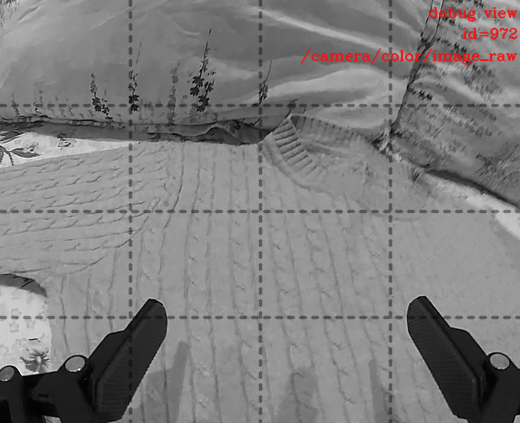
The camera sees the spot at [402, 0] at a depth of 225 mm.
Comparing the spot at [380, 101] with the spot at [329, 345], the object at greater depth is the spot at [380, 101].
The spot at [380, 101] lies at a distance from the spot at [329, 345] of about 258 mm.
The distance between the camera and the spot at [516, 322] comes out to 195 mm.
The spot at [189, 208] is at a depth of 214 mm.
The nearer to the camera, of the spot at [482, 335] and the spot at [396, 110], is the spot at [482, 335].
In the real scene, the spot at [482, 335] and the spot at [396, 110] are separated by 269 mm, point to point.
